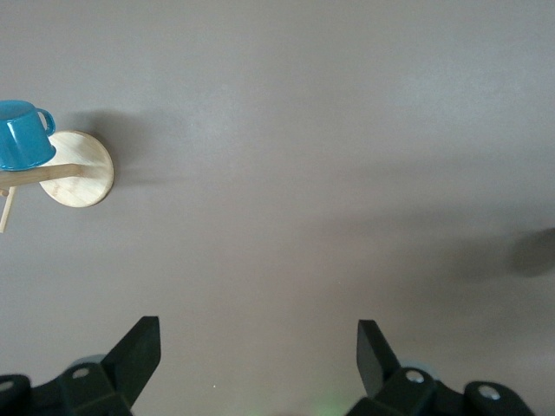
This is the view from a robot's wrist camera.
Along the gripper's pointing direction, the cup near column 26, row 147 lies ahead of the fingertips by 281 millimeters.
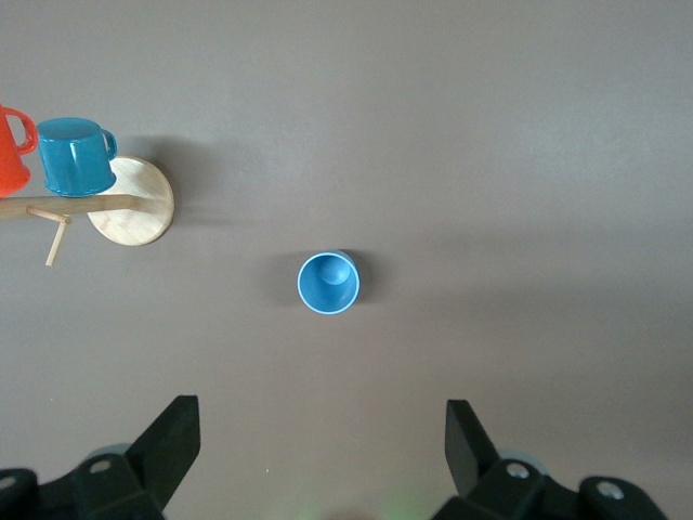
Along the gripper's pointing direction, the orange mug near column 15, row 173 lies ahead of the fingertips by 217 millimeters.
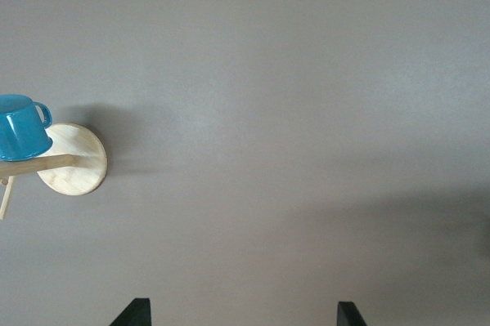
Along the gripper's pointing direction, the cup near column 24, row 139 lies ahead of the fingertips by 281 millimeters.
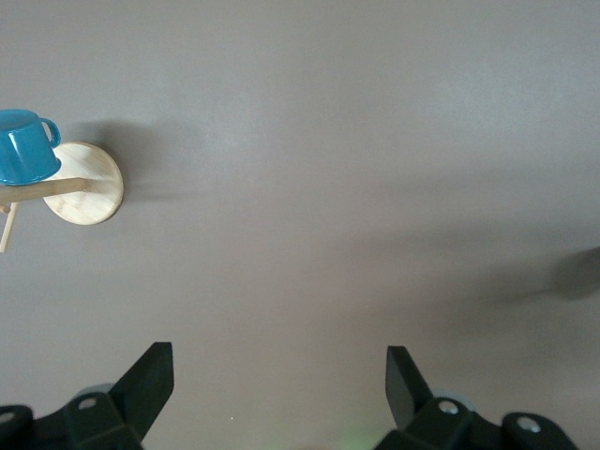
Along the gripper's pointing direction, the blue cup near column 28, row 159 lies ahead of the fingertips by 281 millimeters.
